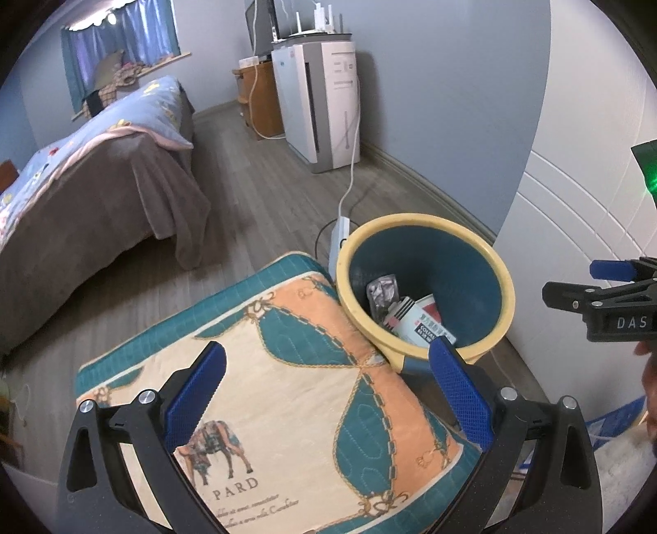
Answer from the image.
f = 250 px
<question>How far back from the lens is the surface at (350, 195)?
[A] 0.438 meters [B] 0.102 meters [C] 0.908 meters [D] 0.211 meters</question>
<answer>[C]</answer>
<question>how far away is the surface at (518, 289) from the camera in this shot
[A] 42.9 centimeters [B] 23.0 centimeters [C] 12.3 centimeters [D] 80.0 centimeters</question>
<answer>[A]</answer>
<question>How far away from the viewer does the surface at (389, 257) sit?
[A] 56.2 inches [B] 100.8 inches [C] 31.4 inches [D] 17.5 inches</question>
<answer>[D]</answer>
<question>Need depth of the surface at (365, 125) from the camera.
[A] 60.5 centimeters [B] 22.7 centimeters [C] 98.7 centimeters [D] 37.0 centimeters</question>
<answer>[C]</answer>
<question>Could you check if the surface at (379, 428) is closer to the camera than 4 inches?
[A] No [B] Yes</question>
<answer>[A]</answer>
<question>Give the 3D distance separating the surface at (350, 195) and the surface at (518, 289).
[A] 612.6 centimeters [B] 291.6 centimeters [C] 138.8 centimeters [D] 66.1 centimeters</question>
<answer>[D]</answer>
